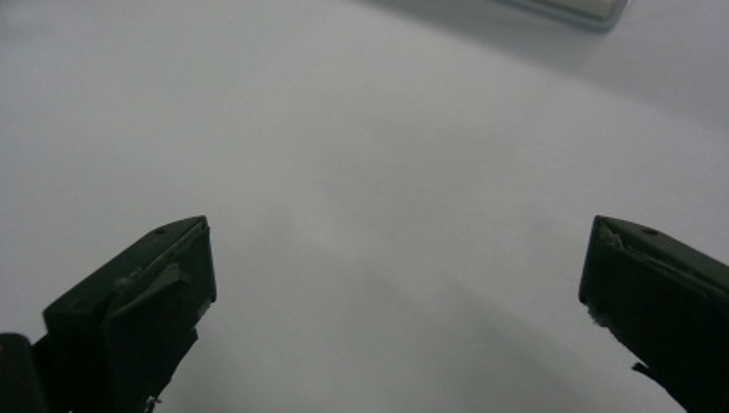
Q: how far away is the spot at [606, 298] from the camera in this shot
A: Somewhere near 8.0 centimetres.
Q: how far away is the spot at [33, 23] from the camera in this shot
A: Somewhere near 24.8 centimetres.
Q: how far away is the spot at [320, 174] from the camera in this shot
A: Somewhere near 16.6 centimetres.
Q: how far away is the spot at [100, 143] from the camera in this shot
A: Somewhere near 18.7 centimetres.
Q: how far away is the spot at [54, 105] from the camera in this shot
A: Somewhere near 20.4 centimetres.
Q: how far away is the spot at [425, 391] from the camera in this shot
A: Somewhere near 11.9 centimetres.
